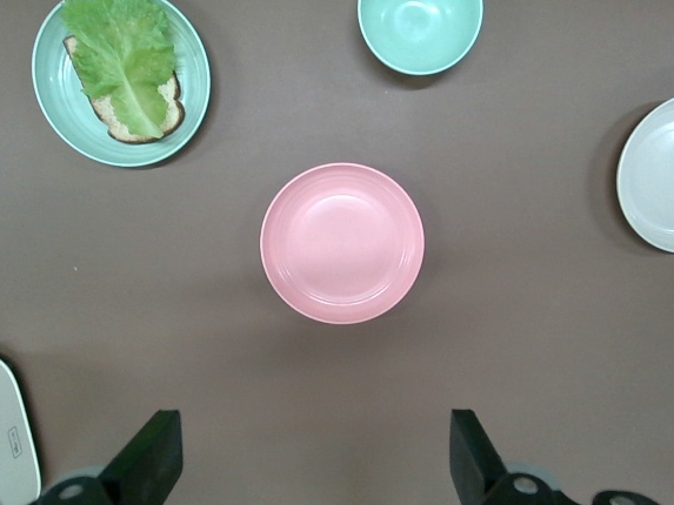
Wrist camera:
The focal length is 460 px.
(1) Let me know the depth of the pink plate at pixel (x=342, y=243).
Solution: Its depth is about 57.0 cm.
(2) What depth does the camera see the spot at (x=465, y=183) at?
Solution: Around 56.3 cm.
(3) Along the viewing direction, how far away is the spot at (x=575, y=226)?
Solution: It's about 57.1 cm away.
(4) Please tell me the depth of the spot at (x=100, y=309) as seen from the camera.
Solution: Roughly 58.8 cm.
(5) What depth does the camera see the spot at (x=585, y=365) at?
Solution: About 60.3 cm.
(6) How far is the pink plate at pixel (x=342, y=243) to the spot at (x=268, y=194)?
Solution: I'd say 11.0 cm.
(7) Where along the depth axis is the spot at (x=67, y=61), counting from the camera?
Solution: I'd estimate 52.9 cm.
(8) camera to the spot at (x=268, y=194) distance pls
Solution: That's 56.5 cm.
